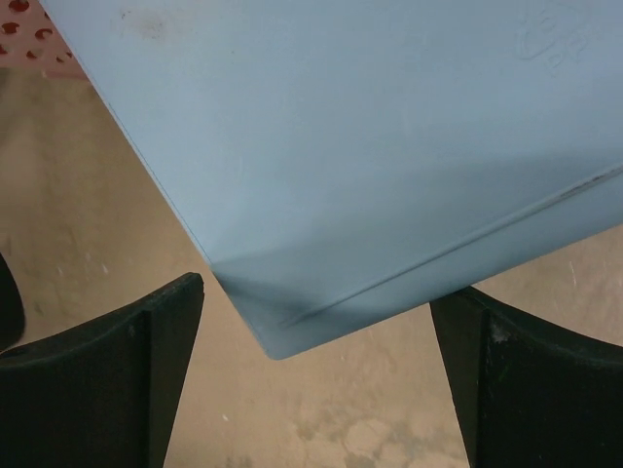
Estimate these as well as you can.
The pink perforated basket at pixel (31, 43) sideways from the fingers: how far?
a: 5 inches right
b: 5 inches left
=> b
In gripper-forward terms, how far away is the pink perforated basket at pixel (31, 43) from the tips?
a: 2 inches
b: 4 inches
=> b
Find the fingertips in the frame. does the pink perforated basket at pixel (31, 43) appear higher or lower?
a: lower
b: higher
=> b
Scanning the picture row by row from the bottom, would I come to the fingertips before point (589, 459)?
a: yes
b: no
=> b
